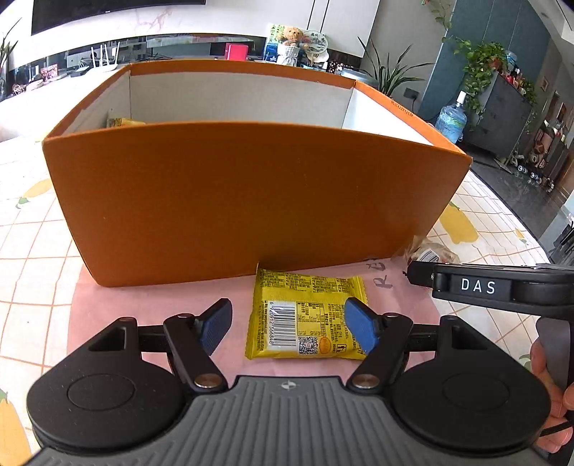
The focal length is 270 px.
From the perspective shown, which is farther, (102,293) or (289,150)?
(102,293)

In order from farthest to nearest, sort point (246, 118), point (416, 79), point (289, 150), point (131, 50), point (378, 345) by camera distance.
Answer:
point (416, 79), point (131, 50), point (246, 118), point (289, 150), point (378, 345)

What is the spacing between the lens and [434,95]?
202.3 centimetres

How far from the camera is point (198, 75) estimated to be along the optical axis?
10.07 inches

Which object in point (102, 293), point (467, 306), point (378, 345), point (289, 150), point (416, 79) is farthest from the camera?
point (416, 79)

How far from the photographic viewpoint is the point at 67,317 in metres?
0.137

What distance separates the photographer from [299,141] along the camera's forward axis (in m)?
0.132

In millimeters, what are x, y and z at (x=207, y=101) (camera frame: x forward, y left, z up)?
(285, 98, 169)

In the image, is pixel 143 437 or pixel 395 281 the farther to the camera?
pixel 395 281

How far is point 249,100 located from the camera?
0.301 m

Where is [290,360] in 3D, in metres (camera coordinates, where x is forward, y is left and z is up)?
(0.161, -0.001, -0.077)

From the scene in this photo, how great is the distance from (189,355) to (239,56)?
1780 mm

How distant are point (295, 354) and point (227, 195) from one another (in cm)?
10.3

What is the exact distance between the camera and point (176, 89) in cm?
25.8

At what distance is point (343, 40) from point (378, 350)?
209.8 centimetres

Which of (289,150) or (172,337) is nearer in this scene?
(172,337)

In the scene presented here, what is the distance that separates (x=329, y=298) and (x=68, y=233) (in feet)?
0.776

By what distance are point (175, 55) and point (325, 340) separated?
189.2 cm

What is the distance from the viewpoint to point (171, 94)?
0.855 feet

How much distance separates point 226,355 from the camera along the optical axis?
154mm

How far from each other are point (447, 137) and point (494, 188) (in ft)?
2.142

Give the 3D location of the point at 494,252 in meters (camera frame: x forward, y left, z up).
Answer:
(0.303, -0.300, -0.017)

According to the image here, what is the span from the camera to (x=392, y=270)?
0.772ft
